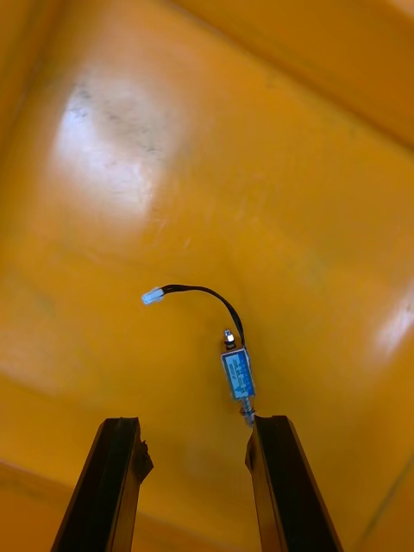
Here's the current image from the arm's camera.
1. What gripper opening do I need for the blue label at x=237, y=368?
1.3 centimetres
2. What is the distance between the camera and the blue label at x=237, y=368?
18.6 centimetres
